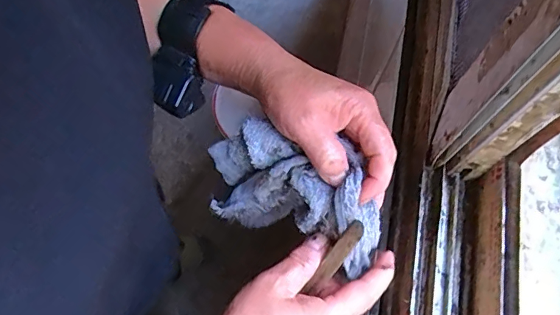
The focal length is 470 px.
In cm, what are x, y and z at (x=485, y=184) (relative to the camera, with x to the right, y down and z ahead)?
(17.0, 2.2, 38.9)

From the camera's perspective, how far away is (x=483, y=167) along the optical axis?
0.378 m

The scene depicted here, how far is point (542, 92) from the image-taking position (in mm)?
274

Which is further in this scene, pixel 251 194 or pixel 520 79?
pixel 251 194

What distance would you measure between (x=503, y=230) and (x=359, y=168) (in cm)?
12.4

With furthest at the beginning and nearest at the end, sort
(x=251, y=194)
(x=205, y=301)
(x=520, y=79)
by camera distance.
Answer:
(x=205, y=301), (x=251, y=194), (x=520, y=79)

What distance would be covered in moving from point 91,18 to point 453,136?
0.863ft

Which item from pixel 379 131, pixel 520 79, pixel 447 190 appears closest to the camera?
pixel 520 79

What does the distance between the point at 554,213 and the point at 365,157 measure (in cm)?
21.8

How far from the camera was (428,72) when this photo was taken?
1.490 feet

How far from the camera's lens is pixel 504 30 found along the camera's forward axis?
29.6 cm

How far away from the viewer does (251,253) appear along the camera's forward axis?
46.68 inches

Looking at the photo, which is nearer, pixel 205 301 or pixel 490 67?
pixel 490 67

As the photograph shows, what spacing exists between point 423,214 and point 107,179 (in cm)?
25.3

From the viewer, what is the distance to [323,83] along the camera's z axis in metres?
0.328

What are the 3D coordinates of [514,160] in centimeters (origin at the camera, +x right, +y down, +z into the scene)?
(18.3, 0.2, 36.7)

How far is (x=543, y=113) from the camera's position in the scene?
0.964 feet

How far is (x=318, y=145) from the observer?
316 mm

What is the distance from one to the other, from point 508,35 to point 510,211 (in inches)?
5.27

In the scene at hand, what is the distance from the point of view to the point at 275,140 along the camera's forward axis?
34.2 cm

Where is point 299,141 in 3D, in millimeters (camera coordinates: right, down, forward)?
(14, -11, 321)

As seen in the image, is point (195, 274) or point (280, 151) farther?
point (195, 274)

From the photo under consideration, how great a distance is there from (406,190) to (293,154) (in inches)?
5.76
